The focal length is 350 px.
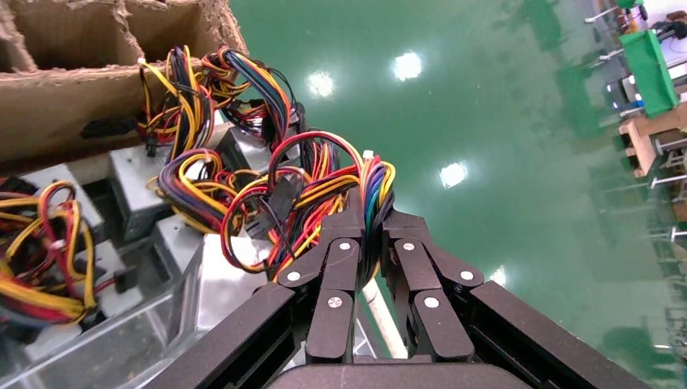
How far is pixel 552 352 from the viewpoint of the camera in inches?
2.90

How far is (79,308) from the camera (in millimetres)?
282

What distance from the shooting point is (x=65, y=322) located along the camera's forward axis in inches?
11.18

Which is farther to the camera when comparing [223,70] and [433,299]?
[223,70]

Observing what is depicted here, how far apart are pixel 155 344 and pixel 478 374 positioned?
1.613ft

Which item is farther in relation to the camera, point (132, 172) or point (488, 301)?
point (132, 172)

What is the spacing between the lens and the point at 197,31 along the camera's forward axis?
17.45 inches

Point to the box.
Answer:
(231, 279)

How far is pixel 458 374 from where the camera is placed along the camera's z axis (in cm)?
6.4

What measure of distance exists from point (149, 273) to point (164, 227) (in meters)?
0.139

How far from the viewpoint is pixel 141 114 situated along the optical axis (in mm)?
388

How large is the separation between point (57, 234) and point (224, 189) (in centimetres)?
12.8

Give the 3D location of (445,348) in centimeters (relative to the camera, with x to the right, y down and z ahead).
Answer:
(2.1, 3.1, 7.3)

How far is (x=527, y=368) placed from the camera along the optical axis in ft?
0.264

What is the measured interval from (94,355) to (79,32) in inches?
14.19

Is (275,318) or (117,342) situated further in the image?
(117,342)

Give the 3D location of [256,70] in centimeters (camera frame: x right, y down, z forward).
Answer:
(-9.5, -13.6, 37.3)

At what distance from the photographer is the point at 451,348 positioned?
7.4 cm
